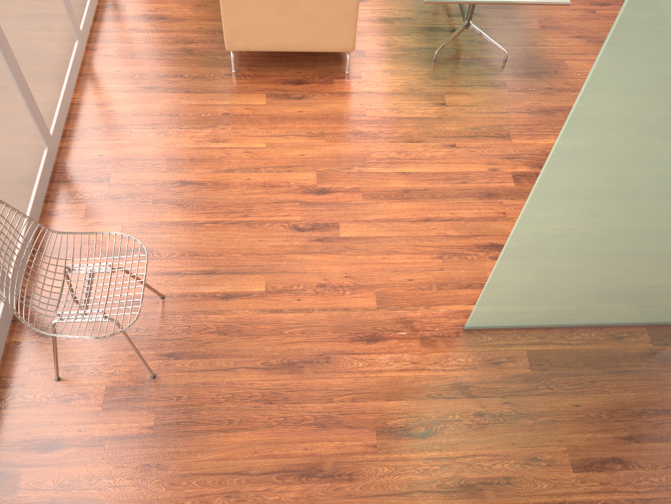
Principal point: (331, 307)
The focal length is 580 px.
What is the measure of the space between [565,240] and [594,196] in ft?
0.86

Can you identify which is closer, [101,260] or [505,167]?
[101,260]

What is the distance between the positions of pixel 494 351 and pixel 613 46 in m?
1.61

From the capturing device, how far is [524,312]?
2859mm

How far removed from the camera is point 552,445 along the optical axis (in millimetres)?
2676

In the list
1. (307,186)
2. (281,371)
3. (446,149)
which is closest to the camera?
(281,371)

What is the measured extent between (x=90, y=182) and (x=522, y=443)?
2.76 m

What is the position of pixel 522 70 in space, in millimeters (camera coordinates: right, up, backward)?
(1372, 1700, -4143)

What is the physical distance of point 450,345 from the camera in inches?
115

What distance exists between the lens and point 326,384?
2.78m

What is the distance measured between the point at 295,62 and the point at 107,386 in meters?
2.61

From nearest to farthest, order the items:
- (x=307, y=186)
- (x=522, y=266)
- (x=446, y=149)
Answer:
(x=522, y=266)
(x=307, y=186)
(x=446, y=149)

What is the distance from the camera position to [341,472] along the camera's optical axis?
101 inches

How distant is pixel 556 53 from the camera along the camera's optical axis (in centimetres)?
427

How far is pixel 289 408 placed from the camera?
2707 mm

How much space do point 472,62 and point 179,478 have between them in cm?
344

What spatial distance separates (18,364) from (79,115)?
175 centimetres

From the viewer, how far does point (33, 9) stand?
320cm

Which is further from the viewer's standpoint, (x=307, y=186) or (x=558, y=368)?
(x=307, y=186)

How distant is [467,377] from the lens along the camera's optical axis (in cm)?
284

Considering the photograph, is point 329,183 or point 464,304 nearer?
point 464,304

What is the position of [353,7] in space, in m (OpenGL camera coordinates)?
(0.14, 1.88, -3.62)

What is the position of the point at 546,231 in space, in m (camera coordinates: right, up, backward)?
(0.86, 0.31, -2.32)
